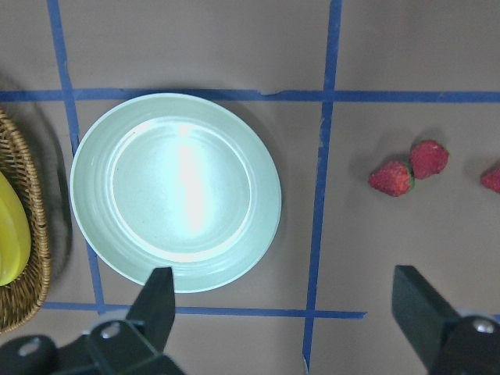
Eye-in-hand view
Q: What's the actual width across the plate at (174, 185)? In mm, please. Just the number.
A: 195
